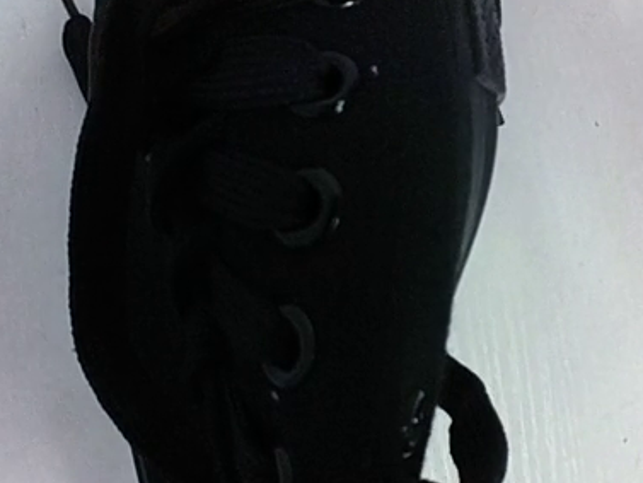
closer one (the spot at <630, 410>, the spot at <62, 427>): The spot at <62, 427>.
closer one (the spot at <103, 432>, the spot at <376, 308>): The spot at <376, 308>.
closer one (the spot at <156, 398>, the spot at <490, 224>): The spot at <156, 398>.
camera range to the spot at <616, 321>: 0.194m.
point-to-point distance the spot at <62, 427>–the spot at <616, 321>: 0.191m.
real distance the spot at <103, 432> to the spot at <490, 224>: 0.137m.
